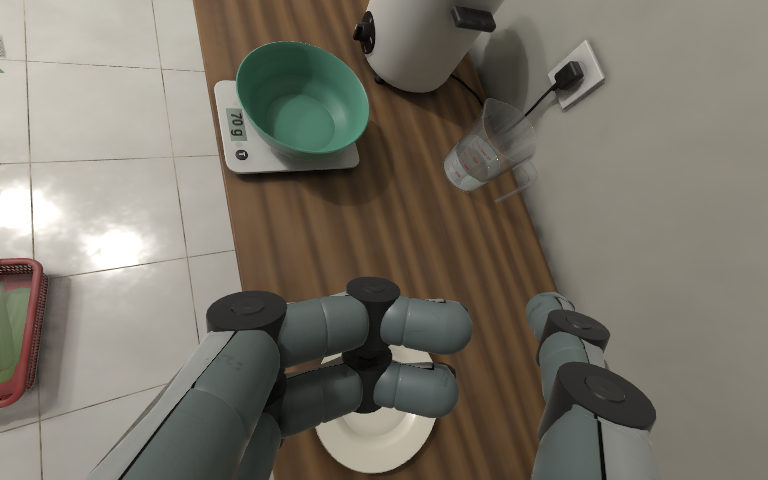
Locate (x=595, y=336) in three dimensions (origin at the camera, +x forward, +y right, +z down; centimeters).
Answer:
(9.8, 6.7, 3.0)

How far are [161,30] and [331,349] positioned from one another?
1.789 m

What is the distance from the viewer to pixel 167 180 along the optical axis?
1.156 m

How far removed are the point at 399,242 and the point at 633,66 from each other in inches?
18.90

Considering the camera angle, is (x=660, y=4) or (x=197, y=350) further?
(x=660, y=4)

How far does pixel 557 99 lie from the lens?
0.630m

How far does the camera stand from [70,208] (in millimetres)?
1025

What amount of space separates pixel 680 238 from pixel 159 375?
4.433 ft

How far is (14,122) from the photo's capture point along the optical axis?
1.036 metres

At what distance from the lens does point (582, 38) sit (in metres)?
0.570

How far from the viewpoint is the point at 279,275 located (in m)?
0.476

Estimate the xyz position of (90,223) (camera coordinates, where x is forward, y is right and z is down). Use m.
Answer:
(1.034, -0.976, -0.055)

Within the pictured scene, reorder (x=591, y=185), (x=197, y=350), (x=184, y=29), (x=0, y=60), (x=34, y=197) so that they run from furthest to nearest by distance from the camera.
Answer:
(x=184, y=29) > (x=0, y=60) > (x=34, y=197) > (x=591, y=185) > (x=197, y=350)

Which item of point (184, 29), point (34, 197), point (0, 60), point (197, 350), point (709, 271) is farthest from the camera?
point (184, 29)

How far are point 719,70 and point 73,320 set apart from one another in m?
1.574

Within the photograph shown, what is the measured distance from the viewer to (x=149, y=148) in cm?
116.4

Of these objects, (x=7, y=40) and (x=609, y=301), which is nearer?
(x=609, y=301)

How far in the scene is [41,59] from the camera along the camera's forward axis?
1117mm

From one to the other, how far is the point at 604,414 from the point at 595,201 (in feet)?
2.120

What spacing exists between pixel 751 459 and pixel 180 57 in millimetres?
1963

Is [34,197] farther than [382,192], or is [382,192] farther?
[34,197]

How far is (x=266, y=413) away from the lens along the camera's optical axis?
0.246 ft

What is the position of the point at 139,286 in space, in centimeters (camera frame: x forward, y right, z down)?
(103.4, -81.3, 15.5)
